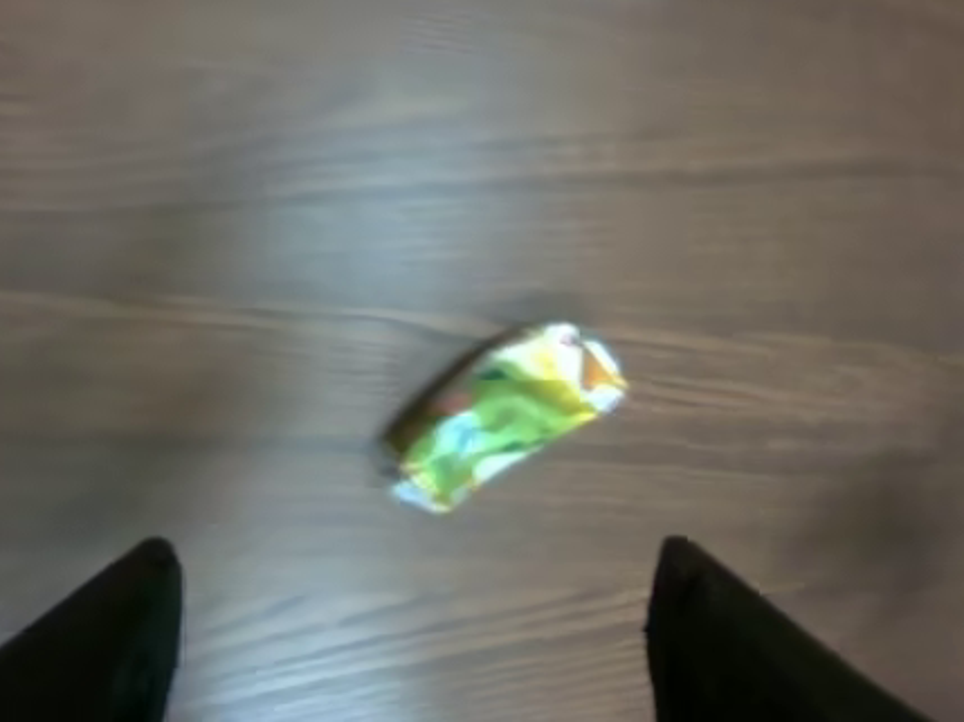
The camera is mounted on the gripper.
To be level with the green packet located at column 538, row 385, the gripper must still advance 0.264 m.
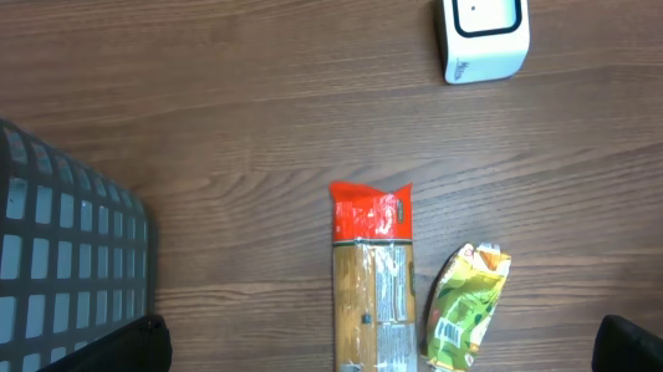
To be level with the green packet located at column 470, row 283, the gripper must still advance 0.253 m.
